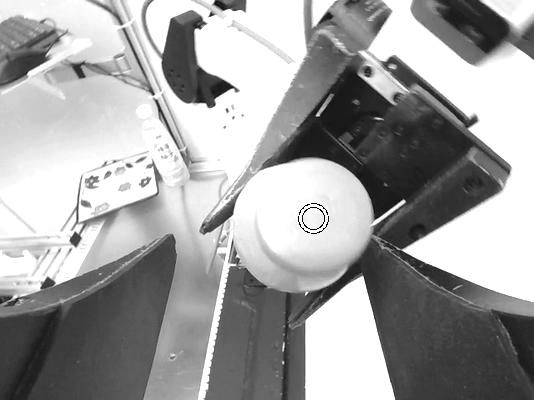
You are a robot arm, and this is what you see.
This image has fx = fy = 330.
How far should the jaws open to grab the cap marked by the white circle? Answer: Approx. 54 millimeters.
